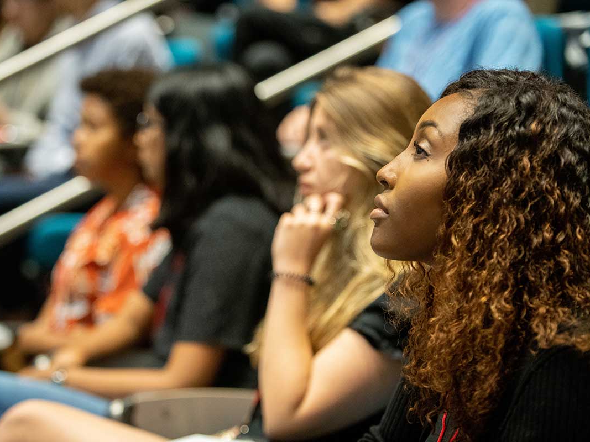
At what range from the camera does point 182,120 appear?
12.4 ft

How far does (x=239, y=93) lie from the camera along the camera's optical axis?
379cm

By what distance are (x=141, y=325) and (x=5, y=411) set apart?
0.63 m

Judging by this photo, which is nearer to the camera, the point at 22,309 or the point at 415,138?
the point at 415,138

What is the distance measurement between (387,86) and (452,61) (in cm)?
82

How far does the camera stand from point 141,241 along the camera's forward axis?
4.18 metres

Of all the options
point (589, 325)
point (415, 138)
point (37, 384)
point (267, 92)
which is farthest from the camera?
point (267, 92)

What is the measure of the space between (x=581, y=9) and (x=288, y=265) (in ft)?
7.63

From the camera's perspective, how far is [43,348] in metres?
4.18

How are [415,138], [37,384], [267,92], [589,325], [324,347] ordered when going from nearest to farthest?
[589,325], [415,138], [324,347], [37,384], [267,92]

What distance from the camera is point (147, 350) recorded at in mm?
3939

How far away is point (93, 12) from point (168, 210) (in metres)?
3.07

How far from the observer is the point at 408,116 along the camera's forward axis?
8.94ft

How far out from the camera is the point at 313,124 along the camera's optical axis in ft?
9.66

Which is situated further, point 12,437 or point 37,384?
point 37,384

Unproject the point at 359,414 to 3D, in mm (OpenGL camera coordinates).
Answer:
(93, -279, -2428)

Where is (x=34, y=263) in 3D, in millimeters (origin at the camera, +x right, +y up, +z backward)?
(-865, -142, -5588)

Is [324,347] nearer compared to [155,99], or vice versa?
[324,347]

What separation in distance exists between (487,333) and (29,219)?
13.2 ft

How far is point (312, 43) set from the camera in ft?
20.6

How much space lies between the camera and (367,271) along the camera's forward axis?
2.67 metres

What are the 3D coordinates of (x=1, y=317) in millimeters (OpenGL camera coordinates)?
(-1052, -348, -6037)

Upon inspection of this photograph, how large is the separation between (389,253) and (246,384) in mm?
1676
